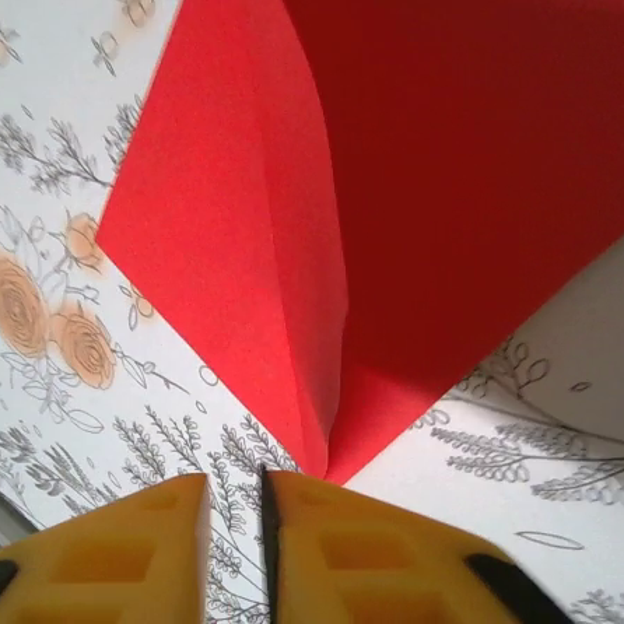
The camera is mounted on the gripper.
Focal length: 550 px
The red paper at (x=497, y=88): how do the jaws need to move on all three axes to get there (centimeters)?

4.2 centimeters right, 6.4 centimeters up and 2.4 centimeters forward in the gripper frame.

